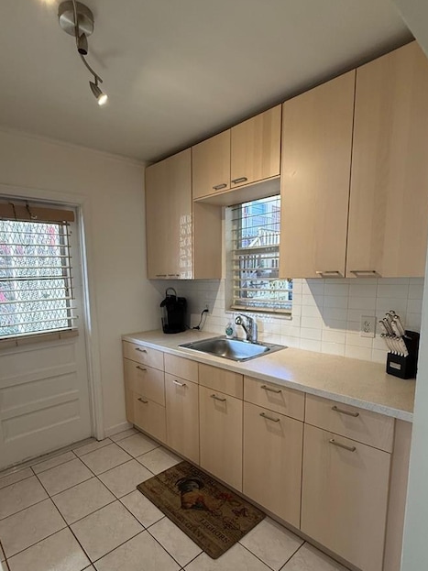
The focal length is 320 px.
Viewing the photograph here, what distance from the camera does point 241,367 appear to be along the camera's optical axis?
188 cm

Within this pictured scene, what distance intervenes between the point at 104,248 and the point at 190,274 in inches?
31.1

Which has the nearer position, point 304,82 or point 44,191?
point 304,82

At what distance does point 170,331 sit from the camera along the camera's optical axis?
291 cm

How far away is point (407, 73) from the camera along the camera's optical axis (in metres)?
1.61

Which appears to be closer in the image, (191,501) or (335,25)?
(335,25)

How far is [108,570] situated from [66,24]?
2455 millimetres

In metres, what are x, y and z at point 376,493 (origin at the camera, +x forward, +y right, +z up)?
(1.39, 0.71, -0.93)

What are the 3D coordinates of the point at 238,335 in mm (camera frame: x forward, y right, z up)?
(2665, 193, -435)

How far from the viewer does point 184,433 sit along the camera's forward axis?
7.55ft

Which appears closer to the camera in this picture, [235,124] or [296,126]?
[296,126]

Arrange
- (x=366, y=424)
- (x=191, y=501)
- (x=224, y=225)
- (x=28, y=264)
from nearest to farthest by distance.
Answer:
(x=366, y=424), (x=191, y=501), (x=28, y=264), (x=224, y=225)

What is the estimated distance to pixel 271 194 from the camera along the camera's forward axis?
2.53 meters

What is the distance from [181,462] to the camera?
7.81ft

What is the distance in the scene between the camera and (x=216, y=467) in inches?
81.9

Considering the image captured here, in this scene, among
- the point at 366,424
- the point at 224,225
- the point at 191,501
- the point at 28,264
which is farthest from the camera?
the point at 224,225

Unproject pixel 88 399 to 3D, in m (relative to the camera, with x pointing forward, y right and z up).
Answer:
(2.70, -1.13, -1.03)

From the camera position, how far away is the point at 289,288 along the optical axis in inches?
96.1

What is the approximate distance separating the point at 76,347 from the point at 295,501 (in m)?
2.00

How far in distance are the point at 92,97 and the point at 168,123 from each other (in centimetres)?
55

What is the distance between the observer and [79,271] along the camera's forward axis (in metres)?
2.65

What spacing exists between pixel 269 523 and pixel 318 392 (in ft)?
3.11

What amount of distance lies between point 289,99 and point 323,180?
58 cm
